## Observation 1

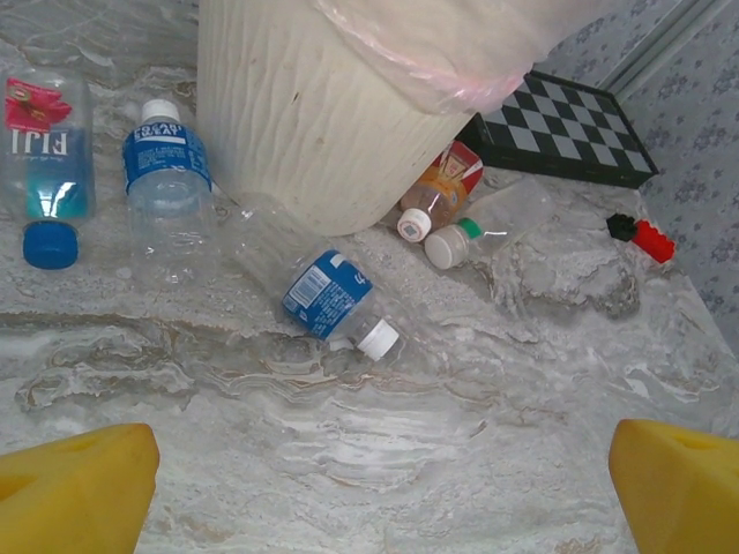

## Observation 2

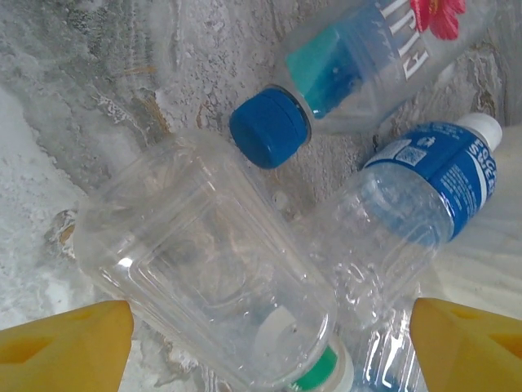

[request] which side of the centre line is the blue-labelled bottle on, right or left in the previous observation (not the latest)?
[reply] left
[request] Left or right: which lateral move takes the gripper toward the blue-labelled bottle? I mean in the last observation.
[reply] right
